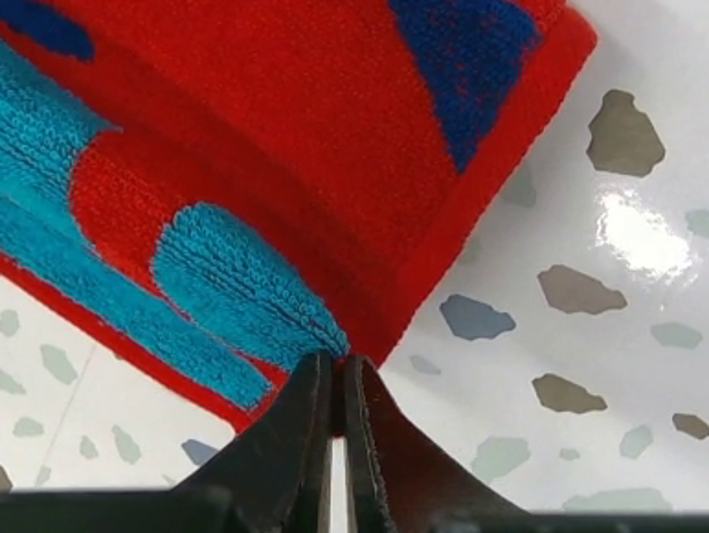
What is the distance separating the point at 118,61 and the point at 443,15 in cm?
7.2

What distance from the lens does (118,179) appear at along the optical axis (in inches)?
5.67

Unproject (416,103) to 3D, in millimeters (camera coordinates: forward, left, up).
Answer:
(151, -13, 34)

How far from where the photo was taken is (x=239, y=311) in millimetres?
148

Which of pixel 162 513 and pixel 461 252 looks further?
pixel 461 252

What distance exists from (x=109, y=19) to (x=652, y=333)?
14.5cm

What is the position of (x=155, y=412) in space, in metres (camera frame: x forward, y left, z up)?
(0.229, 0.064, -0.047)

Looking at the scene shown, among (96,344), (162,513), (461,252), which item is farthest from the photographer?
(96,344)

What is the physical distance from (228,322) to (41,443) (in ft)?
0.46

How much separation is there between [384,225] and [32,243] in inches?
3.46

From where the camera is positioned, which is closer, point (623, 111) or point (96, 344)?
point (623, 111)

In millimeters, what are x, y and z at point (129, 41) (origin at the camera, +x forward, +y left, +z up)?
(158, 49, 49)

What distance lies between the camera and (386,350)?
0.16 metres

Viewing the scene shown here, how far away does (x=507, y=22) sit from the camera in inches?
5.56

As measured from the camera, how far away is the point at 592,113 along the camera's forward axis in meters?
0.15

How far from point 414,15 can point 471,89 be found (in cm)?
1.8

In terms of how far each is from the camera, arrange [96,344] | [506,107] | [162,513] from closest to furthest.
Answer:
[162,513] < [506,107] < [96,344]

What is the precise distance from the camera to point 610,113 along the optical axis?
15.4 centimetres

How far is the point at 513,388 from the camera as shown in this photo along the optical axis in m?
0.19

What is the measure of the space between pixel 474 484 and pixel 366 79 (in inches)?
3.76

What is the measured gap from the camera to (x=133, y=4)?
155 millimetres

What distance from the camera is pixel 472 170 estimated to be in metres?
0.15

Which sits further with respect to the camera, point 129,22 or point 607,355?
point 607,355
